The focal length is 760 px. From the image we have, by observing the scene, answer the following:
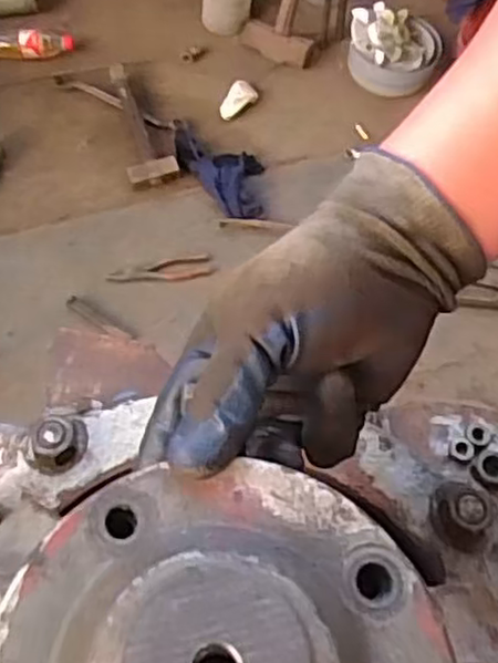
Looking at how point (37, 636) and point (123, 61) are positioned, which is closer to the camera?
point (37, 636)

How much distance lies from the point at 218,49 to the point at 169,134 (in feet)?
0.856

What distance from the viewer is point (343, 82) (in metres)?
1.644

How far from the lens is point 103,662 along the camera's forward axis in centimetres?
23.8

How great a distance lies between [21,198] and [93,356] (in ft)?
3.133

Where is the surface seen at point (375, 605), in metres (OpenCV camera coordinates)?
(0.043, 0.094, 0.273)

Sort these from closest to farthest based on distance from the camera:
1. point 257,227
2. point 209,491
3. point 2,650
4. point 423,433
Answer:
point 2,650 < point 209,491 < point 423,433 < point 257,227

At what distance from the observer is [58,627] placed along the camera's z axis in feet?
0.872

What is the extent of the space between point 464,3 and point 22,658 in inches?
59.35

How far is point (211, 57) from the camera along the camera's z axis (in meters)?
1.623

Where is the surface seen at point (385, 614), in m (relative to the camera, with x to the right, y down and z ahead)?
(0.046, 0.096, 0.271)

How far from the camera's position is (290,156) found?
5.058 ft

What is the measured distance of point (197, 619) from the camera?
177mm

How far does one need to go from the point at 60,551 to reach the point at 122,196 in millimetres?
1230

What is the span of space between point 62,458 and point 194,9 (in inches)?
58.14

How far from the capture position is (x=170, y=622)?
6.93 inches

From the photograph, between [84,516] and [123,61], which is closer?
[84,516]

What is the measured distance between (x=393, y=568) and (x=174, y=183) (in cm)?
126.4

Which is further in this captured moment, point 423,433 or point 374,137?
point 374,137

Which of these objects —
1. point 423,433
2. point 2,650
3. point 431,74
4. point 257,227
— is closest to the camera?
point 2,650

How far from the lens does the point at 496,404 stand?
1337 mm

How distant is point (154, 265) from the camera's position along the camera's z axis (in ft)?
4.520

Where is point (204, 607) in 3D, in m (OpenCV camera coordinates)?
(-0.010, 0.062, 0.178)
